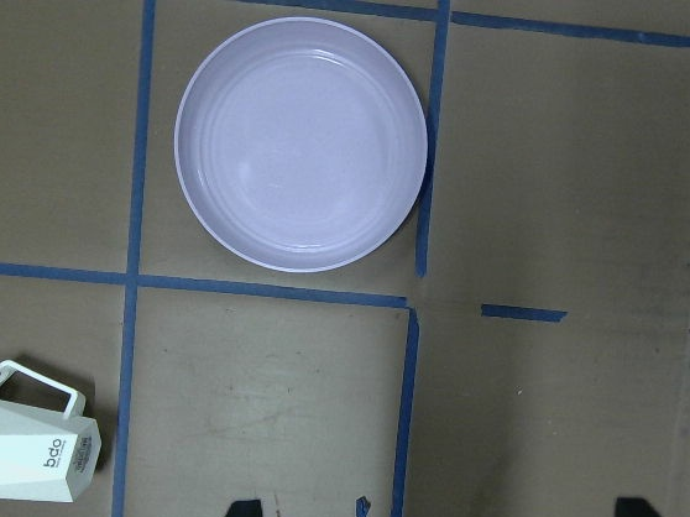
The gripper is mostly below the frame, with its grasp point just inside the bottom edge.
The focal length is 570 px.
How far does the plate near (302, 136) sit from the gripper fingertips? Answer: Approximately 0.377 meters.
